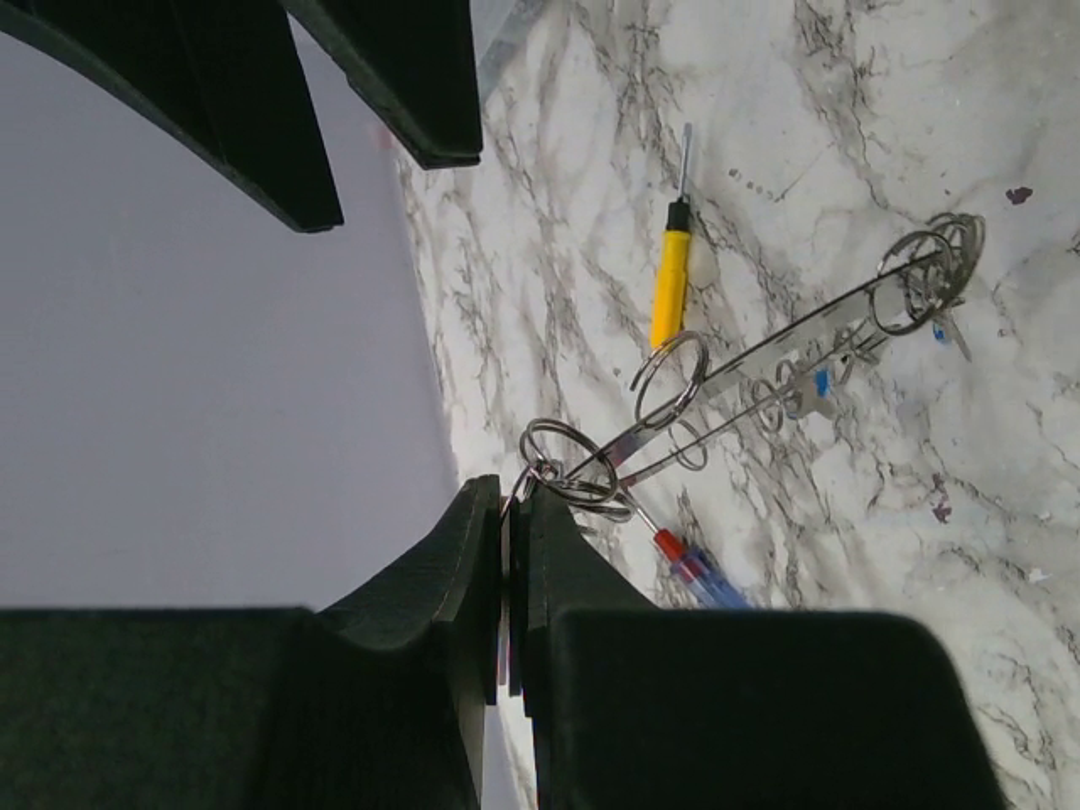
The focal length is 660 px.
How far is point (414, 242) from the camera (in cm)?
76.1
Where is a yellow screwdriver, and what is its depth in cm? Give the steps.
Pixel: (669, 302)
Opposite edges: (664, 341), (691, 127)
Apparent span = √((691 − 664)² + (341 − 127)²) = 216 px
Physical span ≈ 14.0 cm
Depth = focal length × physical span / apparent span = 660 × 14.0 / 216 = 42.8 cm
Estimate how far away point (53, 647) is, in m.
0.03
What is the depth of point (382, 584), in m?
0.09
